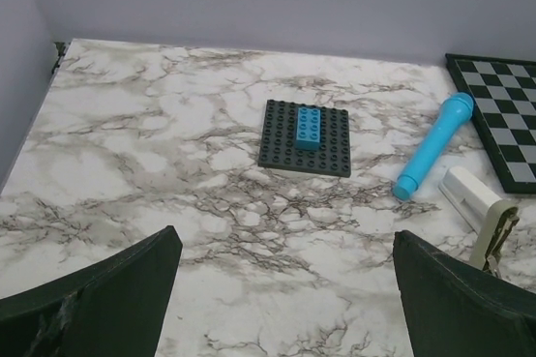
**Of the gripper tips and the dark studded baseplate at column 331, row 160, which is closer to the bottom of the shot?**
The gripper tips are nearer the bottom of the shot than the dark studded baseplate at column 331, row 160.

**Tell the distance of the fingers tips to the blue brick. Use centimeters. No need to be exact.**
My estimate: 41 centimetres.

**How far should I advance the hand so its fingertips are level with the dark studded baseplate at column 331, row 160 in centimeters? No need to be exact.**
29 centimetres or so.

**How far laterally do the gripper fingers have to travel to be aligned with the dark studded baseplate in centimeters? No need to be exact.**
My estimate is 5 centimetres to the right.

